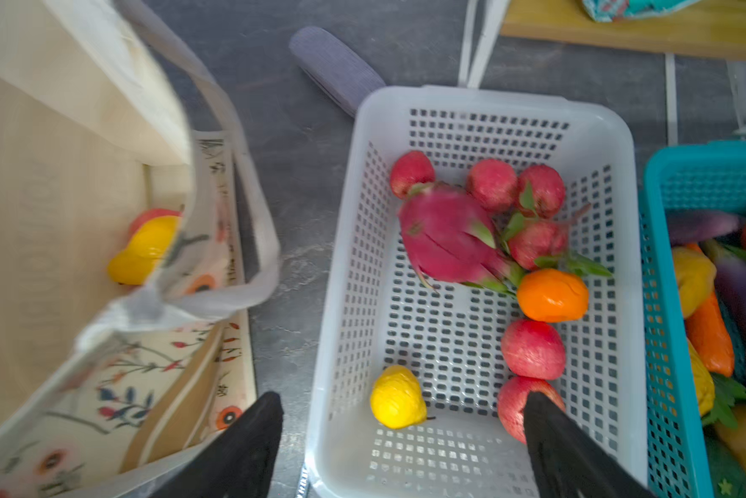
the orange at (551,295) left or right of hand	right
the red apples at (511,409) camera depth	273 mm
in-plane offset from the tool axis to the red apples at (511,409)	right by 107 mm, then down by 167 mm
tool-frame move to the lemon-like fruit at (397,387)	left by 3 mm, then down by 154 mm, then forward by 129 mm
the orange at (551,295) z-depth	261 mm
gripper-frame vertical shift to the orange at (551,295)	down by 68 mm
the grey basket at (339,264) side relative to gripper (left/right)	left
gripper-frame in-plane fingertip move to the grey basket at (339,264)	left by 53 mm, then down by 41 mm
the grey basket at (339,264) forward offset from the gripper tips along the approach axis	159 mm
